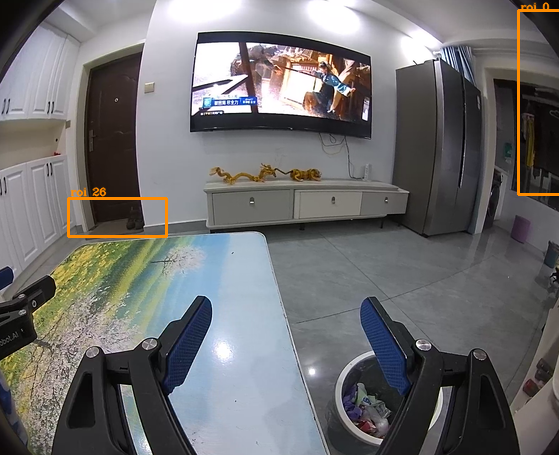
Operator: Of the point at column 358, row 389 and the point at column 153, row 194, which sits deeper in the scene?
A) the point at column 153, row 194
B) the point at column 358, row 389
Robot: A
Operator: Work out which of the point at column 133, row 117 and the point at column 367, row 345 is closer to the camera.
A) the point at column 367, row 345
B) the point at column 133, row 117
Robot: A
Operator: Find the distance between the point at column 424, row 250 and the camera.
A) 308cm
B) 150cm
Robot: B
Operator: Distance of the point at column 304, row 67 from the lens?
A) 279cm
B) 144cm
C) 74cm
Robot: B
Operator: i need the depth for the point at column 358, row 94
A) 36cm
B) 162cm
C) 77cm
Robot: B
